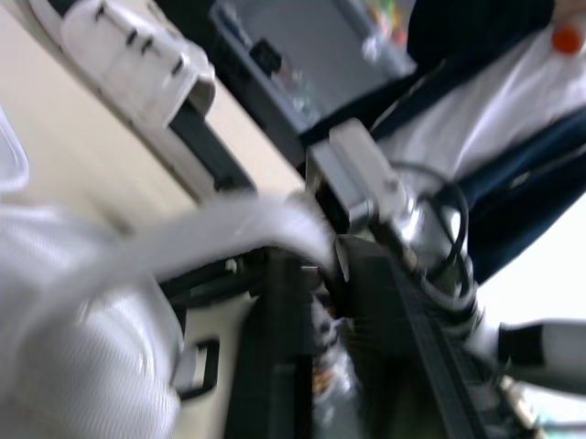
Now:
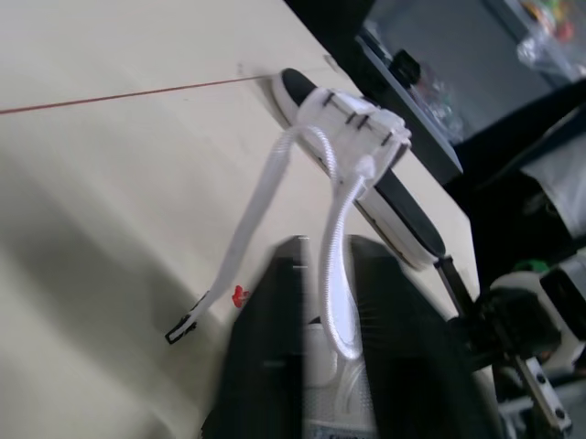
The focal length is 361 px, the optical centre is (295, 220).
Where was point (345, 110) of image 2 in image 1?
[123, 26]
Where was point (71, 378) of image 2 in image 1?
out of view
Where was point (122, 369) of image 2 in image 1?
out of view
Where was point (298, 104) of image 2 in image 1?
[62, 16]
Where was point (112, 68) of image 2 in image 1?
out of view
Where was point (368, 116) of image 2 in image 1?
[153, 37]
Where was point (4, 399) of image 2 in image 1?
out of view
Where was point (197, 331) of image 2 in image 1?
out of view
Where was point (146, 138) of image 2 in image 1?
out of view
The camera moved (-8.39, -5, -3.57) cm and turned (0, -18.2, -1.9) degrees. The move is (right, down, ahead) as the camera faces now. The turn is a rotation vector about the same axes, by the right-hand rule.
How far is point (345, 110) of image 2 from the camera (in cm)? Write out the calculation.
In image 1: (123, 26)
Lens distortion: small
Without the rotation = (123, 26) rotated by (0, 18.2, 1.9) degrees = (255, 40)
Disparity in x = 255 - 345 = -90 px
Pixels from centre = 255 - 295 = -40 px
Depth = (focal length · move right - pixels from centre · move ahead) / disparity = (361 · (-8.39) - (-40) · (-3.57)) / (-90) = (-3028.79 - 142.8) / (-90) = -3171.59 / (-90) = 35.2 cm
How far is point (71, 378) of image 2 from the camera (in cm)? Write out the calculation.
In image 1: out of view, so can't triangulate
Depth ≈ 12.4 cm
